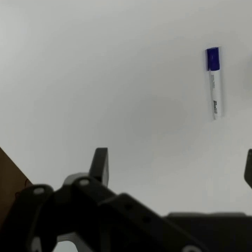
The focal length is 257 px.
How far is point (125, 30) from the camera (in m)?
0.428
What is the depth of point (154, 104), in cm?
48.1
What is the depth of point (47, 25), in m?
0.424
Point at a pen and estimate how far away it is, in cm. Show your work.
Location: (214, 83)
Edges: (212, 47), (217, 117)
Span in the image = √((217 - 212)² + (117 - 47)²) = 70 px
Real span ≈ 12.8 cm
Depth = focal length × real span / span in the image = 257 × 12.8 / 70 = 47.0 cm
